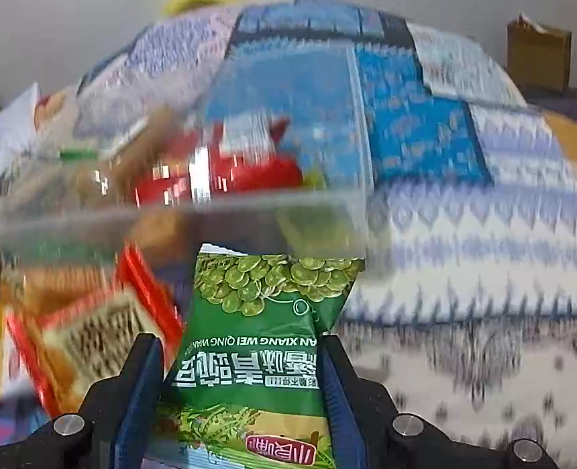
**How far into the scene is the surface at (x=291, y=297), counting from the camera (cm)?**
11.5 centimeters

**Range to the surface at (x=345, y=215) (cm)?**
20.4 centimeters

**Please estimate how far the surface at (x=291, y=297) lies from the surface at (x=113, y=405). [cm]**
5.6 centimeters

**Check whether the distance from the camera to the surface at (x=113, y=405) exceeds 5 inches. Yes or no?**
no

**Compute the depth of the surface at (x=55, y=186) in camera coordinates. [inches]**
11.6 inches

